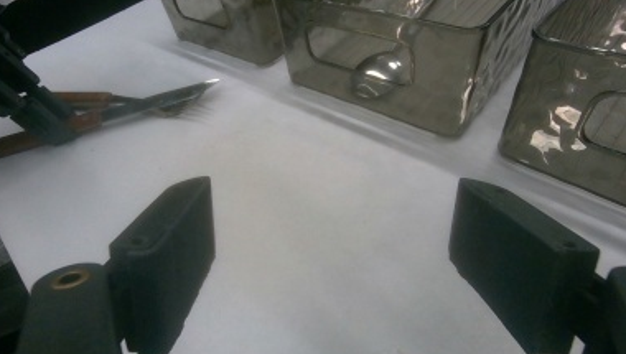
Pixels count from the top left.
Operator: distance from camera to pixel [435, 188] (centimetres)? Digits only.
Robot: 21.4
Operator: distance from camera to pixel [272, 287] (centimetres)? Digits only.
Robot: 18.7
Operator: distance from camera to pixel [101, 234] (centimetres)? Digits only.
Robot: 22.5
